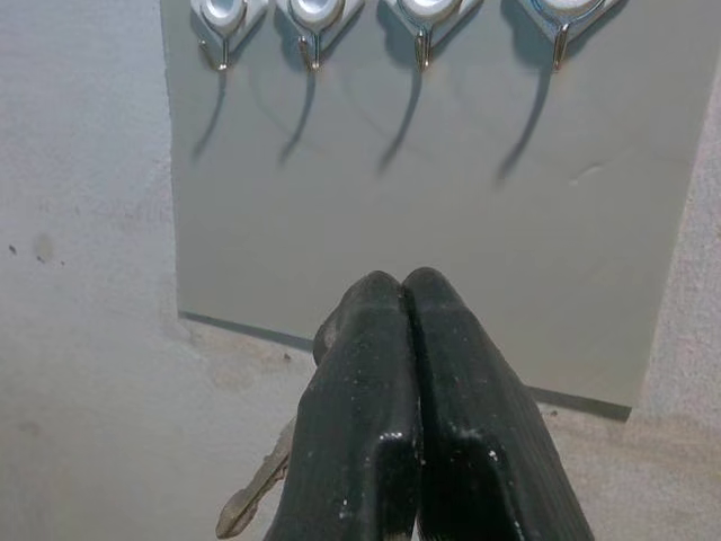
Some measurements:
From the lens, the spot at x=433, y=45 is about 22.0 cm away.
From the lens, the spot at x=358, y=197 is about 25.2 cm away.
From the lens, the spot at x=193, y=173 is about 29.3 cm away.
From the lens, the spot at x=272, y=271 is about 28.6 cm away.
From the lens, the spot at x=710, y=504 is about 21.9 cm away.
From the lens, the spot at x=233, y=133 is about 27.5 cm away.
